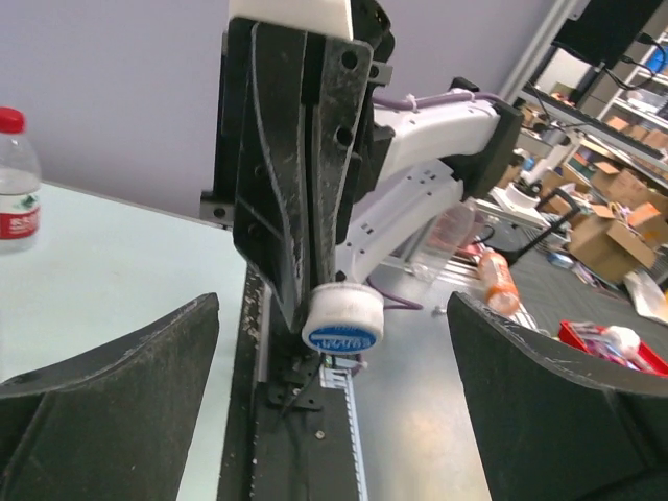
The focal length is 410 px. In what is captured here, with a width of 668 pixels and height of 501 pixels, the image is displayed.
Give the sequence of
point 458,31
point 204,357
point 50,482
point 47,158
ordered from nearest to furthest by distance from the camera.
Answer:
point 50,482
point 204,357
point 458,31
point 47,158

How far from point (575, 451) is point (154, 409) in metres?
0.09

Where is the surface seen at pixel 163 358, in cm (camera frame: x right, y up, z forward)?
(-4.4, -2.6, 10.2)

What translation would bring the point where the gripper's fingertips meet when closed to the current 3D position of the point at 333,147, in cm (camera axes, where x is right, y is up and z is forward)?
(0.0, 6.2, 2.2)

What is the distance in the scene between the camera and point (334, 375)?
55.7 centimetres

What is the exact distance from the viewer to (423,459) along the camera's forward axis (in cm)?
50.7

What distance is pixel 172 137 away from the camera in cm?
68.6

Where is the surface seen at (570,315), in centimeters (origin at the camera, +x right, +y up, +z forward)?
(155.1, -41.4, 269.5)

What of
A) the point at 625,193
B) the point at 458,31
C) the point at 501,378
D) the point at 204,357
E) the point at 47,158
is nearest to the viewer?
the point at 501,378

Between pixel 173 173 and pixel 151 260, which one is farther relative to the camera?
pixel 173 173

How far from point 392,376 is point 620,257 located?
3543 mm

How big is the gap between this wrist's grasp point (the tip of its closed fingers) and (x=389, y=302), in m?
0.60

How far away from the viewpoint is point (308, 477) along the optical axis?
0.43 m

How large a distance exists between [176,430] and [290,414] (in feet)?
1.31

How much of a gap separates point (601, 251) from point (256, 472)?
3615mm

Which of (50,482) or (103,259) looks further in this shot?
(103,259)

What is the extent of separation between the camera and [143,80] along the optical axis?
2.064 ft

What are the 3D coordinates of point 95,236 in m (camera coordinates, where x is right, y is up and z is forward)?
(-0.355, 0.025, 0.593)

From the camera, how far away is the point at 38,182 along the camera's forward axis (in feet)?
1.64

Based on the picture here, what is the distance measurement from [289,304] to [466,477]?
48.1cm

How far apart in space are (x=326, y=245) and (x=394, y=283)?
2.119 feet

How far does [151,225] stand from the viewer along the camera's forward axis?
2.153 ft

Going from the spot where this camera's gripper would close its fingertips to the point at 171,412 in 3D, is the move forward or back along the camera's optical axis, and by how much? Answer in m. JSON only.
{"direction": "back", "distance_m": 0.042}

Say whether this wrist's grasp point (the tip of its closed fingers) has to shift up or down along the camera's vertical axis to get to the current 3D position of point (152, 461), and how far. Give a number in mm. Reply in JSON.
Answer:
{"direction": "down", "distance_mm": 32}

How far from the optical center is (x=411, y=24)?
62.3 cm

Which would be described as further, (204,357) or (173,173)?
(173,173)

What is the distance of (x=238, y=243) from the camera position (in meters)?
0.20
